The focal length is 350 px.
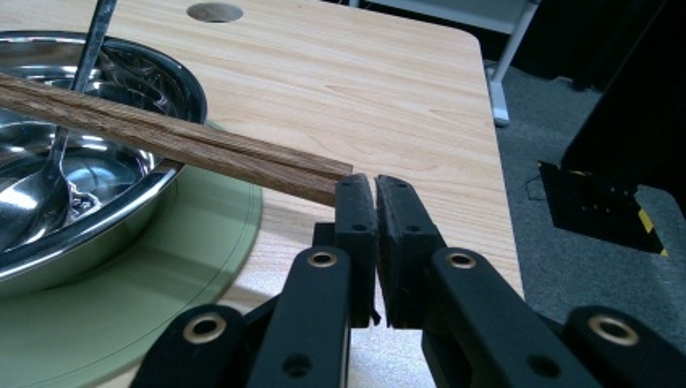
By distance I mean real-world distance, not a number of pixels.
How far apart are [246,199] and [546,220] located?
1.160m

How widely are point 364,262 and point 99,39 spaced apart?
16.4cm

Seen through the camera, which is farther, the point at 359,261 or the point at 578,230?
the point at 578,230

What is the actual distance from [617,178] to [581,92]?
0.894 meters

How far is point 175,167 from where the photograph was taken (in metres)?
0.095

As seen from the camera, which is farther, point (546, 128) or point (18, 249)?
point (546, 128)

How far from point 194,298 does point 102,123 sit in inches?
2.68

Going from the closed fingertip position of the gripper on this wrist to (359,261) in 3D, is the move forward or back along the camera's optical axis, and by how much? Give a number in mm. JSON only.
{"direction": "back", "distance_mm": 36}

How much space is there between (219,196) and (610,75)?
215.7 centimetres

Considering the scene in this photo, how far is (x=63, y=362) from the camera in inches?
4.39

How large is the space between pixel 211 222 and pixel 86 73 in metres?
0.086

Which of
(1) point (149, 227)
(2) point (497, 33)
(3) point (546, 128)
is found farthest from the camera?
(2) point (497, 33)

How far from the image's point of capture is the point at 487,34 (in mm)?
1708

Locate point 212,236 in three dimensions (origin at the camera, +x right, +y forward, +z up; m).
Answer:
(-0.055, 0.150, -0.018)

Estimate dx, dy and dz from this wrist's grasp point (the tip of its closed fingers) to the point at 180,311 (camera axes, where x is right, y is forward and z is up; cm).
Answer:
(-6.8, 1.5, -3.6)

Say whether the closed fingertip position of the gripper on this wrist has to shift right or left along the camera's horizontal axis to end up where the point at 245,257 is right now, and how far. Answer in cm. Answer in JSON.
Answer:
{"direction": "left", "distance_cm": 5.0}

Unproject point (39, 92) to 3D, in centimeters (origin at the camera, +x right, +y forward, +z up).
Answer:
(-9.5, 10.9, 3.2)

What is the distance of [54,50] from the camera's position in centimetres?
15.8

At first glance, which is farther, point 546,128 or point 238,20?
point 546,128

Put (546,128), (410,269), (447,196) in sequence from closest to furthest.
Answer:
(410,269) < (447,196) < (546,128)

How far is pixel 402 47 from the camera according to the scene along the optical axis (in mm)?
323

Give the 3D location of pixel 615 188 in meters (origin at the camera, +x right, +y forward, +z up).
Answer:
(0.867, 1.107, 0.017)

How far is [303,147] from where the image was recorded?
206mm

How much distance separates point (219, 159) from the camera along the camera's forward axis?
10.0 centimetres

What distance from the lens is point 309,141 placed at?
0.691 feet

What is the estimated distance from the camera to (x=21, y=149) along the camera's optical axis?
15.6 cm

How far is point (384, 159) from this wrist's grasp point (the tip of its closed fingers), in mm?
100
